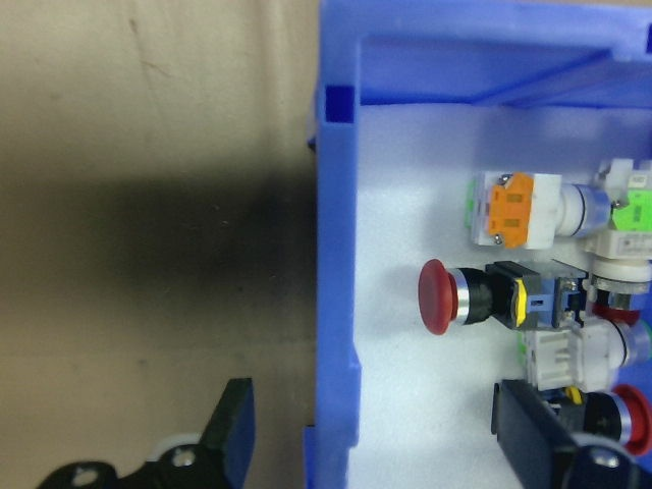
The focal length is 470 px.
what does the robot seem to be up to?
probably picking switch parts from a bin
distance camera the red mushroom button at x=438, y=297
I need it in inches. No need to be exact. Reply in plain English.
Along the camera's viewing axis, the red mushroom button at x=438, y=297 is 10 inches out.
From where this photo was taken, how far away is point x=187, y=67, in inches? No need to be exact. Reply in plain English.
Point x=187, y=67 appears at a camera distance of 10 inches.
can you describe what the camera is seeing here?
a blue plastic bin with a pale bottom sits on a tan surface, holding a handful of electrical push buttons and switch parts on its right side. some have red mushroom-shaped heads, and others have white bodies with orange or green pieces. two dark gripper fingers poke in from the bottom of the view, one outside the bin and one over it.
